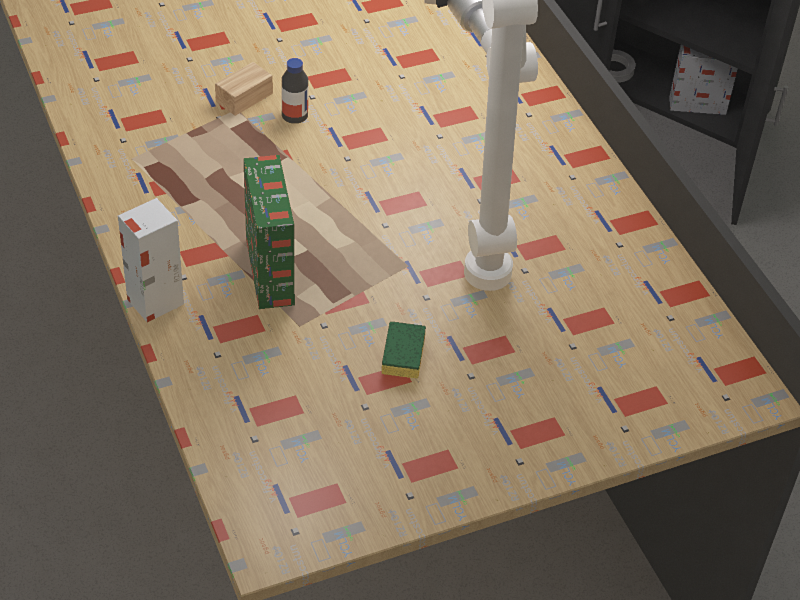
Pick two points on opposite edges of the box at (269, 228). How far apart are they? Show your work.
Actual size ≈ 25.5 cm
Edges: (266, 156), (274, 307)
Size in the image = √((274 - 266)² + (307 - 156)²) = 151 px
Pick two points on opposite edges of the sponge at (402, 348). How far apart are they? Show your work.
Actual size ≈ 6.1 cm
Edges: (385, 346), (422, 352)
Size in the image = √((422 - 385)² + (352 - 346)²) = 37 px
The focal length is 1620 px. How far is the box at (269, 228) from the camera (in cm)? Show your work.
Distance from the camera = focal length · actual size / size in the image = 1620 · 25.5 / 151 = 273.6 cm
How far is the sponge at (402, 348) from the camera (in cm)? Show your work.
Distance from the camera = focal length · actual size / size in the image = 1620 · 6.1 / 37 = 267.1 cm
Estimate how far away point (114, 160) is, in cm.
298.7
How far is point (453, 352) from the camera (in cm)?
270.4
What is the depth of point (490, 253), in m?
2.75
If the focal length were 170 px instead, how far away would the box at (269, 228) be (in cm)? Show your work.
Distance from the camera = focal length · actual size / size in the image = 170 · 25.5 / 151 = 28.7 cm
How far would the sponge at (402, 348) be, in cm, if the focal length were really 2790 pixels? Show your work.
Distance from the camera = focal length · actual size / size in the image = 2790 · 6.1 / 37 = 460.0 cm
